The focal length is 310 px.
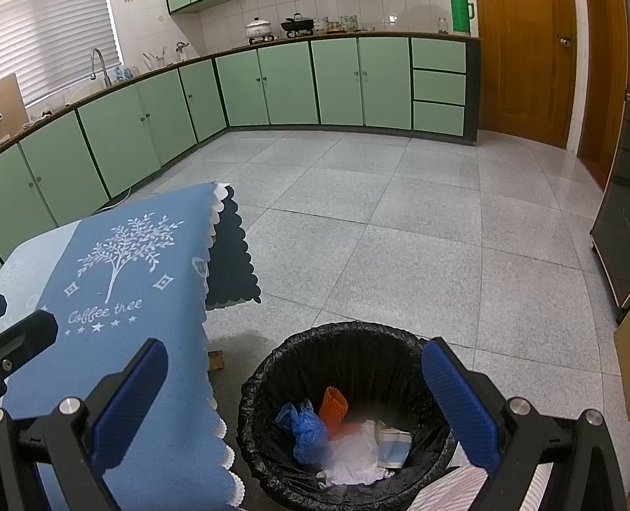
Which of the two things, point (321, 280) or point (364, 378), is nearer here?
point (364, 378)

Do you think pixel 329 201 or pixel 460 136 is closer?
pixel 329 201

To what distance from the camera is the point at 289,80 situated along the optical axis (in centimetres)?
211.7

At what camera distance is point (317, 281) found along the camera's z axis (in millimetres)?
1055

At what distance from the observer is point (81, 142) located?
1409 mm

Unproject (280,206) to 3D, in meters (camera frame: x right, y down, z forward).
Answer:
(-0.165, -0.234, 1.463)

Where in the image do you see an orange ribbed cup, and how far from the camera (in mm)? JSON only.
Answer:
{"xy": [334, 406], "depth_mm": 532}

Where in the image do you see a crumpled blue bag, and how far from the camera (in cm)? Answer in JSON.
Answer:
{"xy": [307, 431], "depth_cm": 50.7}

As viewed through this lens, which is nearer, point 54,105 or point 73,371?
point 73,371

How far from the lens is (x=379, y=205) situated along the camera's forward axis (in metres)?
1.380

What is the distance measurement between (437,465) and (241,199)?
4.831ft

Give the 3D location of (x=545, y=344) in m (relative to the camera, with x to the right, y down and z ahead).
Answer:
(0.710, 0.269, 0.728)

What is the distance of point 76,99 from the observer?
1366 millimetres

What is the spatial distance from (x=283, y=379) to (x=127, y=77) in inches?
106.52

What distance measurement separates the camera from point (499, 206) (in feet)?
4.225

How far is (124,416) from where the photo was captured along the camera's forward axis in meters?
0.068

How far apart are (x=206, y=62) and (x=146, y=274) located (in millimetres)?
2537

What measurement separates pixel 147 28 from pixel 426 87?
8.034 ft

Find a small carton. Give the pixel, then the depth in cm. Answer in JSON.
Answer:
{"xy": [393, 449], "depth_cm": 48.0}

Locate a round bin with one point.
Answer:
(348, 499)

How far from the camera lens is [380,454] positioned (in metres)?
0.485
